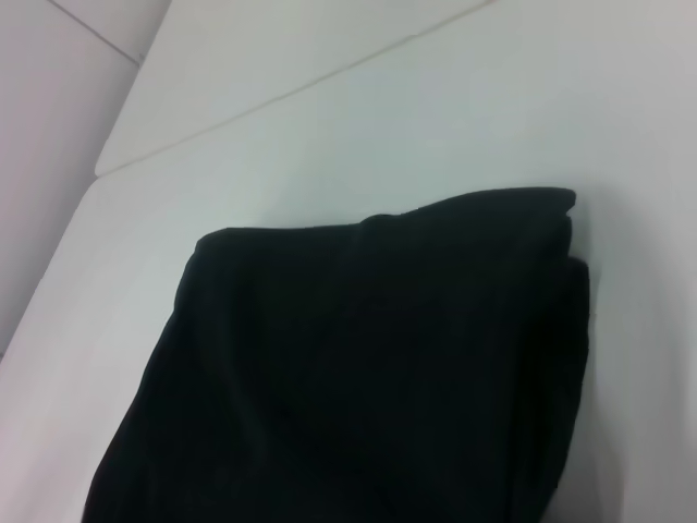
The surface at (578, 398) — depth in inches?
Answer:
9.0
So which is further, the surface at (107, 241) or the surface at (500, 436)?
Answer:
surface at (107, 241)
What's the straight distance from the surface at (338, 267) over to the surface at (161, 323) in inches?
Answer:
8.0
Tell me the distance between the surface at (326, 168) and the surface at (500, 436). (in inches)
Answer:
9.2
